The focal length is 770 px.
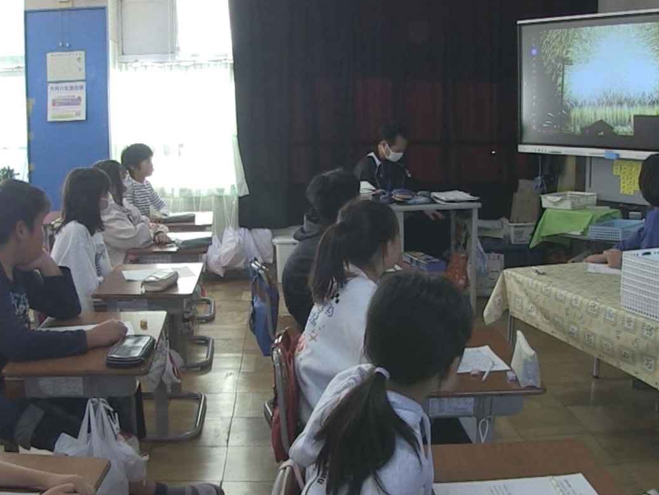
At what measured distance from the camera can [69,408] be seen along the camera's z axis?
7.85 ft

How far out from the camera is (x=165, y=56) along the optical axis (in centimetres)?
596

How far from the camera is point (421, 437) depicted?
133 cm

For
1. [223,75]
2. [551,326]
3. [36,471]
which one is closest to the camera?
[36,471]

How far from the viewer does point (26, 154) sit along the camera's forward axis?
6019 millimetres

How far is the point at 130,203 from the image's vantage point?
4824 millimetres

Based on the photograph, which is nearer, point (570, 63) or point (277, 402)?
point (277, 402)

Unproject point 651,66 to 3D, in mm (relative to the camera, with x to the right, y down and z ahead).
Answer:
(1939, -1085, 4661)

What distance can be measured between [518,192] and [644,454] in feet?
10.7

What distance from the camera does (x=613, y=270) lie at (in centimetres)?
336

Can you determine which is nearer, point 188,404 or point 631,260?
point 631,260

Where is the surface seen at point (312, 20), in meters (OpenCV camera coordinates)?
(-0.13, -1.73, 5.89)

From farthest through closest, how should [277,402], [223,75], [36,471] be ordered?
1. [223,75]
2. [277,402]
3. [36,471]

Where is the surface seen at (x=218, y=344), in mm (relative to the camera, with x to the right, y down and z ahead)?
(-664, 577, 4596)

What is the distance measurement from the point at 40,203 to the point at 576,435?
236 cm

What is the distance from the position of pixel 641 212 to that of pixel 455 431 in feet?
10.8

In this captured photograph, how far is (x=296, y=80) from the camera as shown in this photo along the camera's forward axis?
19.6 feet

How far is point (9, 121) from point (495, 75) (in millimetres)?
3844

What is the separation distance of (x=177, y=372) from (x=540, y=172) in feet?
12.5

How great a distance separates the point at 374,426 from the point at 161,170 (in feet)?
16.6

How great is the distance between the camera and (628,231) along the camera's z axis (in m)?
4.79

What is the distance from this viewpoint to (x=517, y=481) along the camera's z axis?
4.96ft
